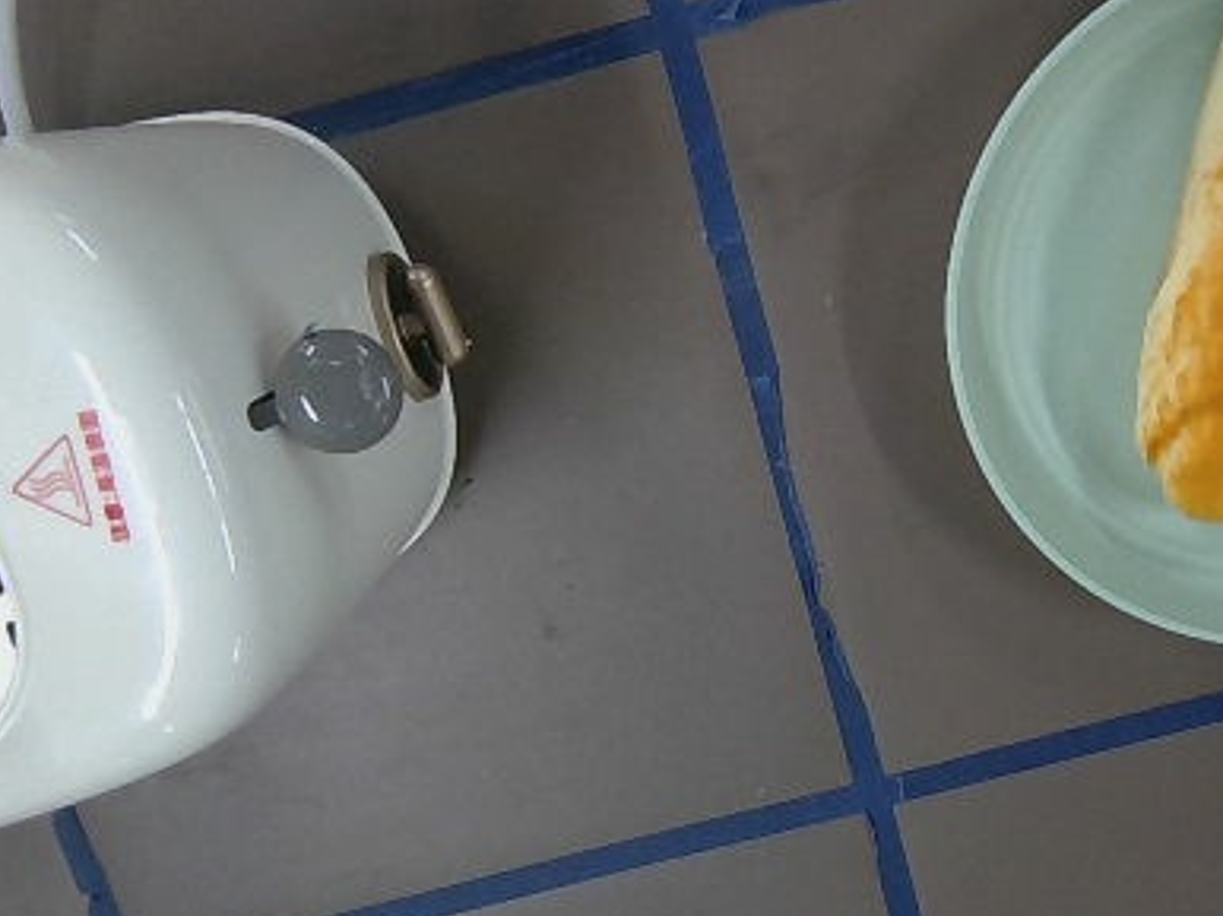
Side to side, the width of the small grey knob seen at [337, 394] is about 0.025m.
